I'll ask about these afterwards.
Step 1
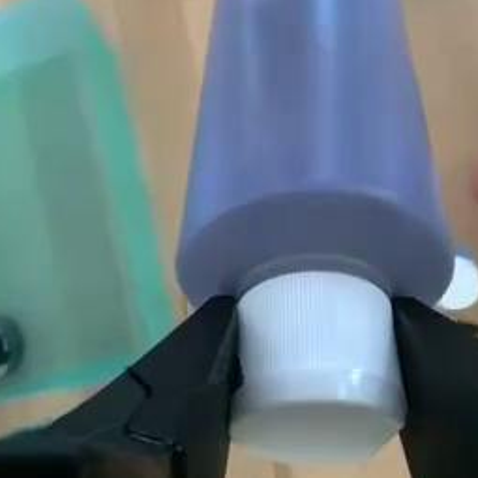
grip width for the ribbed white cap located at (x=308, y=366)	2.3 centimeters.
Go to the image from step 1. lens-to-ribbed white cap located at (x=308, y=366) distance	8.4 centimeters.
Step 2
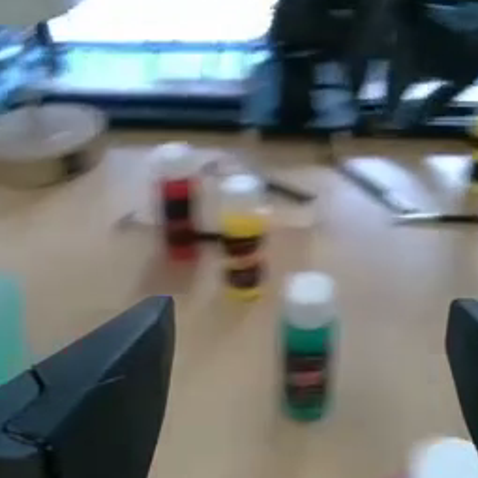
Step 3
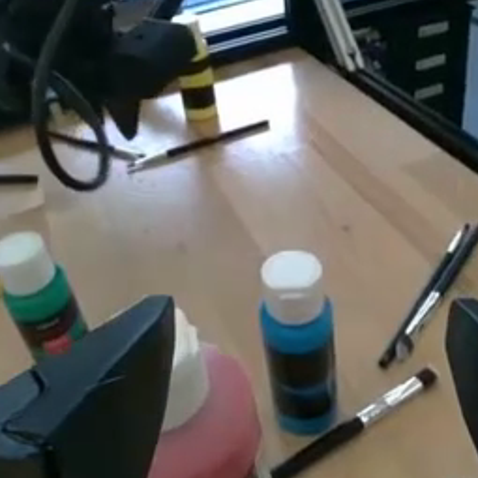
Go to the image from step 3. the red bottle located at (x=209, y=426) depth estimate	15.8 centimeters.
